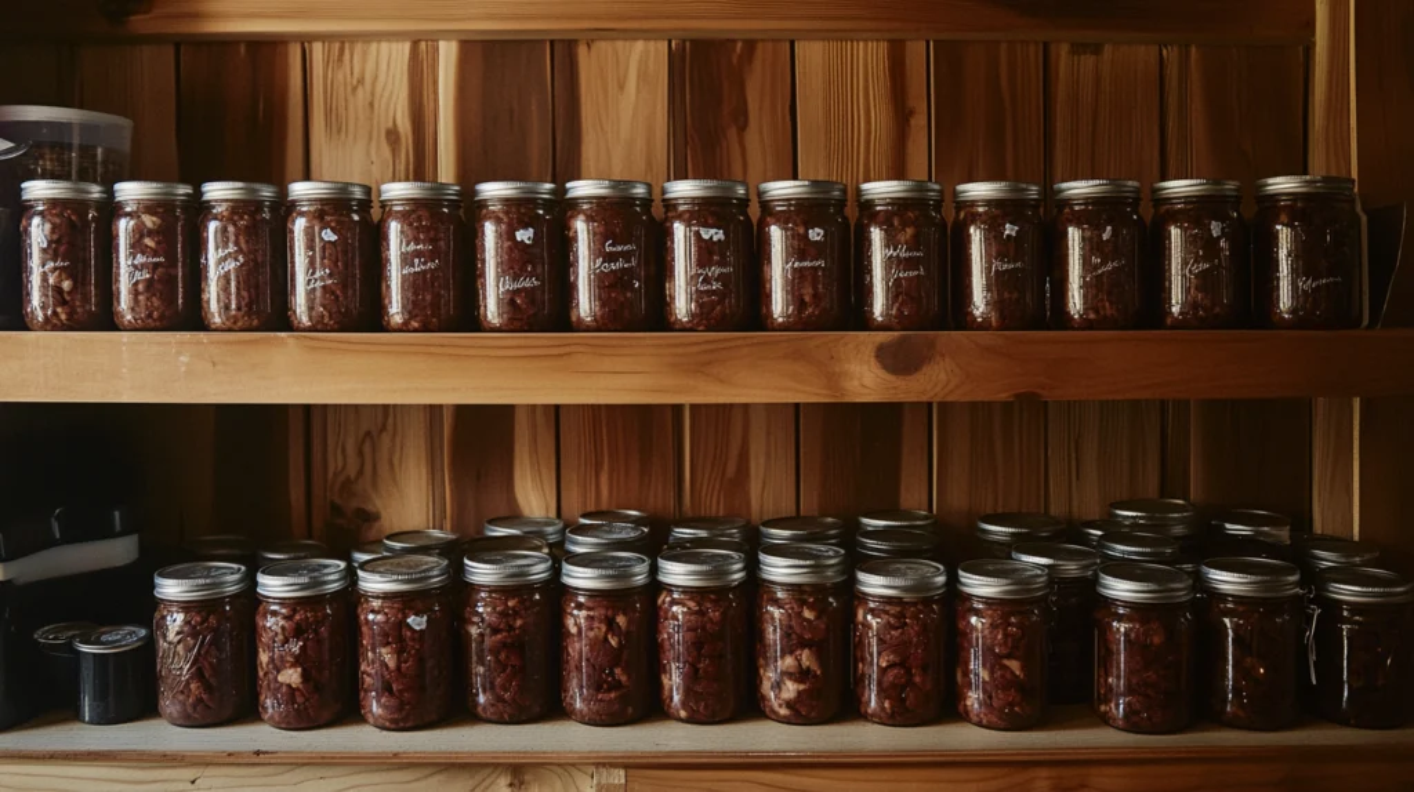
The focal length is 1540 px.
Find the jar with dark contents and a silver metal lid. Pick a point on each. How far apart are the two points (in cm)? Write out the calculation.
Jar with dark contents: pixel (802, 631), depth ~ 119.4 cm
Silver metal lid: pixel (1304, 185), depth ~ 121.1 cm
Difference across the image ~ 52.8 cm
Depth difference = 121.1 - 119.4 = 1.7 cm
Total distance = sqrt(difference across the image**2 + depth difference**2) = sqrt(52.8**2 + 1.7**2) = 52.8 cm
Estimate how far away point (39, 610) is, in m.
1.236
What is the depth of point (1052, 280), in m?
1.225
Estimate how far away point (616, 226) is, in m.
1.198
